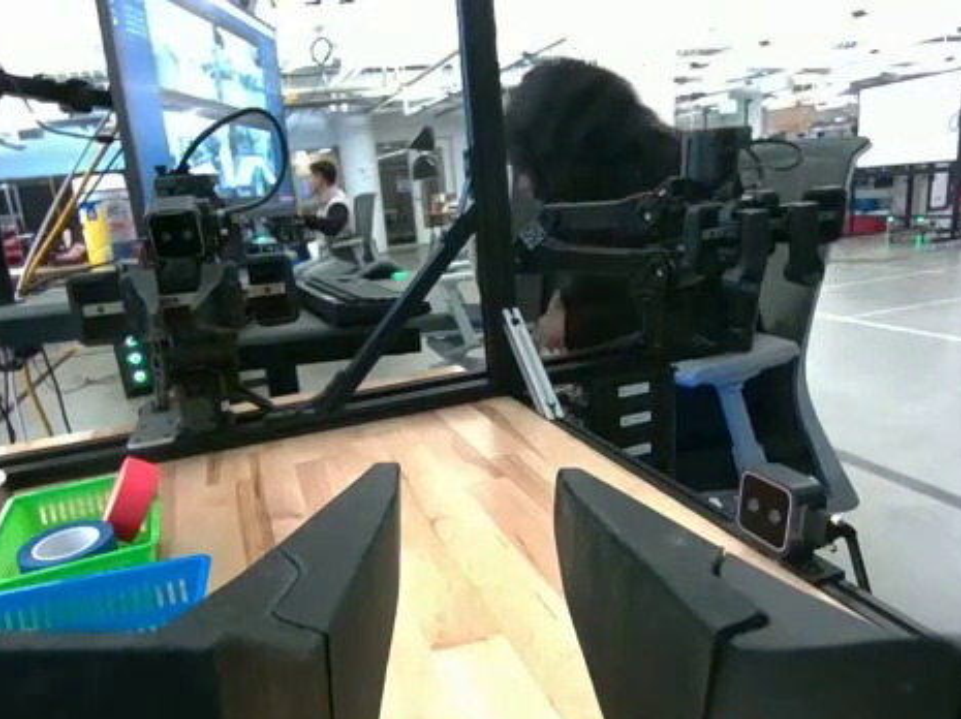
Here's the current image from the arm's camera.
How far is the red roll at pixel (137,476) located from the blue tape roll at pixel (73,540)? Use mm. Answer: My estimate is 63 mm.
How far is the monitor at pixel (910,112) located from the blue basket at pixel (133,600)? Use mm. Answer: My estimate is 4799 mm.
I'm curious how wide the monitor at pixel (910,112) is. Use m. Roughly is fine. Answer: Around 0.55 m, I'd say.
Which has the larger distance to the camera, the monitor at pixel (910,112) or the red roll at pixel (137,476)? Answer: It would be the monitor.
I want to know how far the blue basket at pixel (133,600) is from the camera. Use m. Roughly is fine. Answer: Roughly 0.39 m from the viewpoint.
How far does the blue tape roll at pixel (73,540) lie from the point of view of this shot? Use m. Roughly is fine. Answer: Looks like 0.47 m.
